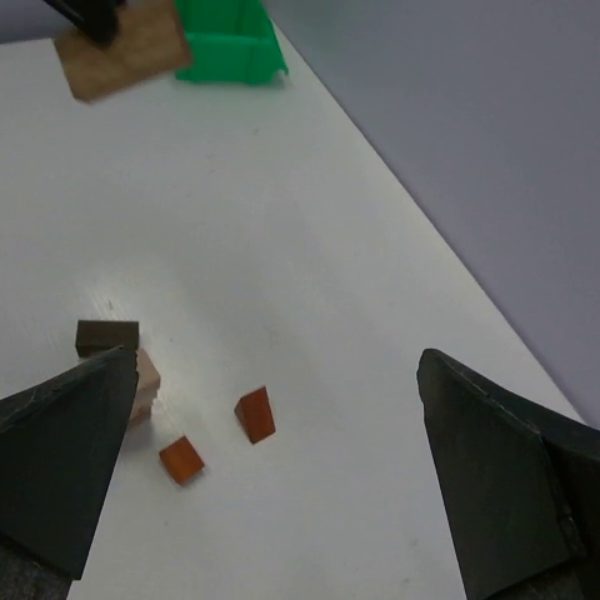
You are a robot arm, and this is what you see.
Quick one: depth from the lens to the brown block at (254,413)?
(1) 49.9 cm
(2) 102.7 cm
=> 1
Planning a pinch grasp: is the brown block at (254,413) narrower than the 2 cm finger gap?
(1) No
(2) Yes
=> 1
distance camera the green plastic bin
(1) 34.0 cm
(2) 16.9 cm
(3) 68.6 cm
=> 3
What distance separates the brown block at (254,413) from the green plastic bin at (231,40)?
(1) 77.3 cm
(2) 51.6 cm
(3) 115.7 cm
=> 2
